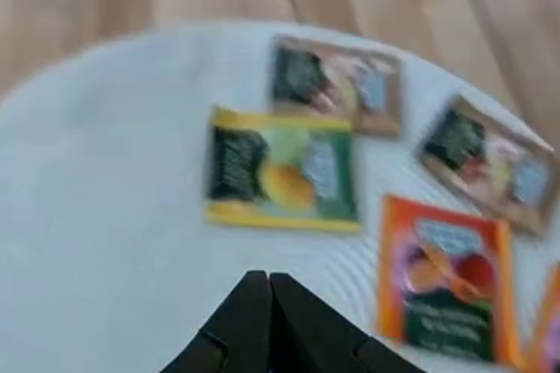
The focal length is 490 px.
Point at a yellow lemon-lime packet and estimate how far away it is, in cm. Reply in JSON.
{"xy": [280, 156], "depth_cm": 26.1}
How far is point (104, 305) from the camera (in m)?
0.215
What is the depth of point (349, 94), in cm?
28.8
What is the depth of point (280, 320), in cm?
8.5
